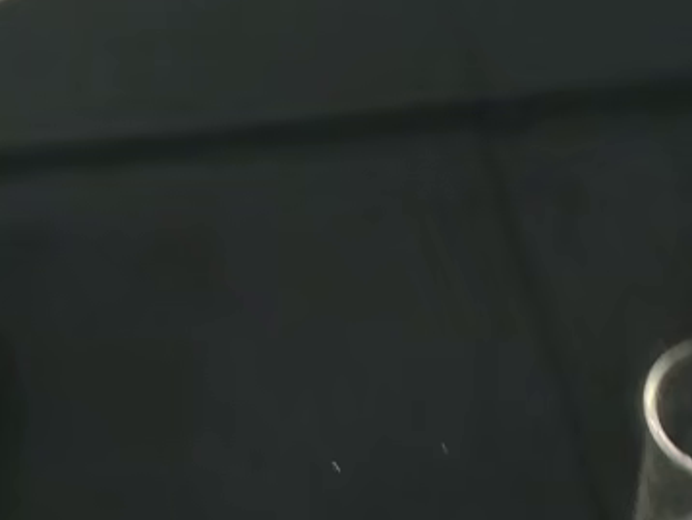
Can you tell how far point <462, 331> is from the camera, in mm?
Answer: About 527 millimetres from the camera.
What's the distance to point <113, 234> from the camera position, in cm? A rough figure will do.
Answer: About 59 centimetres.
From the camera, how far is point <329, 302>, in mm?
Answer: Estimated at 546 millimetres.
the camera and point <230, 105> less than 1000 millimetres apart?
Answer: Yes
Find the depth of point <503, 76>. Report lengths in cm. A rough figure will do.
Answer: That's 68 centimetres.
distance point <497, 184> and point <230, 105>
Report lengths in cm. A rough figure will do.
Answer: It comes to 16 centimetres.
